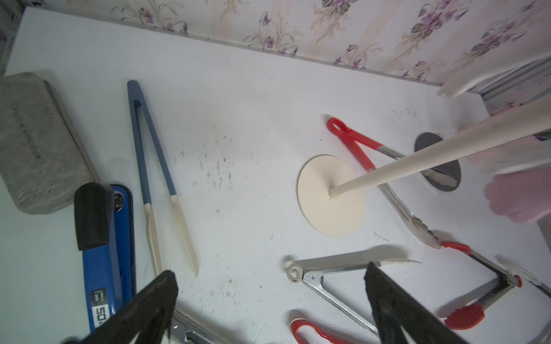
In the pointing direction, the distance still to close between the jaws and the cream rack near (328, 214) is 20.5 centimeters.
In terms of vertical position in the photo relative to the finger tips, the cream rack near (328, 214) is further up.
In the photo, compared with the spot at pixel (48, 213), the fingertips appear lower.
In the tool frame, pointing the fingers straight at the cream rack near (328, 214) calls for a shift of 9.8 centimeters right and 12.9 centimeters down.
